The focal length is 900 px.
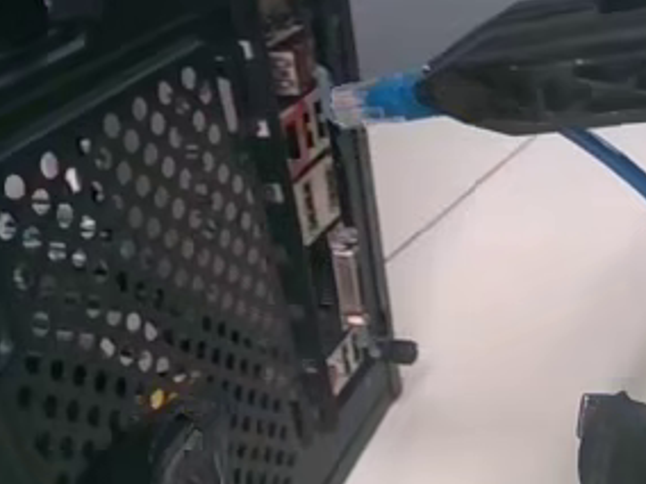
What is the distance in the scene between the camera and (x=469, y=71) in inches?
9.10

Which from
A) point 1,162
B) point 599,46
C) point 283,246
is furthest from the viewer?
point 283,246

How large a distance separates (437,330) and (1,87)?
26.1 cm

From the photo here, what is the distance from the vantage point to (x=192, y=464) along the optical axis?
0.285 ft

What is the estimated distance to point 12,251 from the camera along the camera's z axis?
16.9cm

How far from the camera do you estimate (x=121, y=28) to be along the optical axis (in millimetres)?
198

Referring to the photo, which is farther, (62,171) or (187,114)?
(187,114)

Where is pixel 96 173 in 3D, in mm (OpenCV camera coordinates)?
(-47, -14, 190)

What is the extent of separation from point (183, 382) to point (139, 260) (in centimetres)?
3.6

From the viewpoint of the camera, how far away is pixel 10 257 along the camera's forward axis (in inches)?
6.62

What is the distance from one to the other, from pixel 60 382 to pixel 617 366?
24.0 centimetres

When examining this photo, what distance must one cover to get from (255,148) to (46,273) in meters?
0.086

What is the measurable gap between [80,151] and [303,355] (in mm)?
115

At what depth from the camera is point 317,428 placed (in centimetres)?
29.0

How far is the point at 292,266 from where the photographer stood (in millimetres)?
267

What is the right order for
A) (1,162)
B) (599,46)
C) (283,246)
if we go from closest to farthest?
(1,162), (599,46), (283,246)

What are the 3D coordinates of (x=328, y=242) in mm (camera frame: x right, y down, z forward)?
(2, 0, 293)

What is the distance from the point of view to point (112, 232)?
19.6cm

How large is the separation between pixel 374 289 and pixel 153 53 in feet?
0.458

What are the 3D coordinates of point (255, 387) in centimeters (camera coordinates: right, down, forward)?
(-1.9, 4.1, 25.4)

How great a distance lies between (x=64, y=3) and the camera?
178mm

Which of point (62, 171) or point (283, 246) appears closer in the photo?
point (62, 171)

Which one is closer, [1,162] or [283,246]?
[1,162]
